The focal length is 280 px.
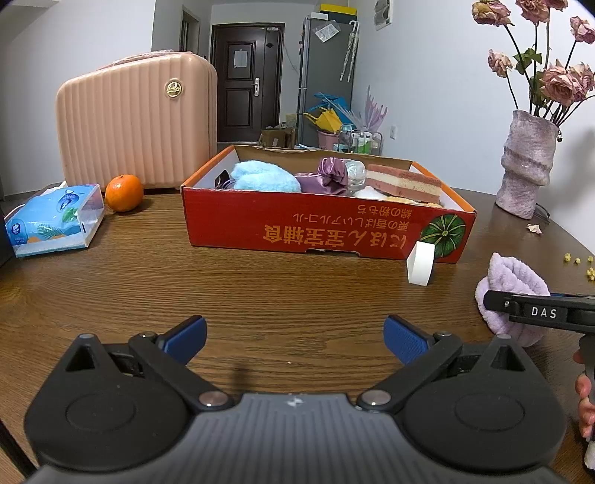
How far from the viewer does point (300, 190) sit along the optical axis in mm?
328

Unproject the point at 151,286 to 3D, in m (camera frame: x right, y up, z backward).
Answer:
(-0.138, -0.035, -0.238)

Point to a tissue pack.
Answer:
(51,220)

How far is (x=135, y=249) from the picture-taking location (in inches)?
11.29

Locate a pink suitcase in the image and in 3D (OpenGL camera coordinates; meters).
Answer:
(137, 119), at (-0.252, 0.206, -0.354)

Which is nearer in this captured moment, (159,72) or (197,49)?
(159,72)

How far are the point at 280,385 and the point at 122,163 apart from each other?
428 mm

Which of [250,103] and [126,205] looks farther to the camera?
[250,103]

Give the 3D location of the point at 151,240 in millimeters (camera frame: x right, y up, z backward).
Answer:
(-174, 10, -305)

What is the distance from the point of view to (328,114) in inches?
93.83

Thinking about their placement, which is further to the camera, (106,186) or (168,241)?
(106,186)

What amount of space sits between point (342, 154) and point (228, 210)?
26.0cm

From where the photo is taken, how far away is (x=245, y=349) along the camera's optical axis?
0.190 metres

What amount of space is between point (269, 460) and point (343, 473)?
0.54 inches

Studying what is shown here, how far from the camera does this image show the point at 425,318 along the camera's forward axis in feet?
0.739

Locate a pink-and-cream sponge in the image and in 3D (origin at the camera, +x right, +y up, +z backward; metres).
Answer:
(403, 182), at (0.125, 0.077, -0.303)

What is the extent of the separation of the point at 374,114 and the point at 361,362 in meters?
2.230

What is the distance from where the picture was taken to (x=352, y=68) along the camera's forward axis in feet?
7.987

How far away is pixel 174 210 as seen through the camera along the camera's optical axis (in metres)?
0.376

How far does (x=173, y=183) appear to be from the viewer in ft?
1.388

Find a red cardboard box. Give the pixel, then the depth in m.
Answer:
(327, 227), 0.280 m
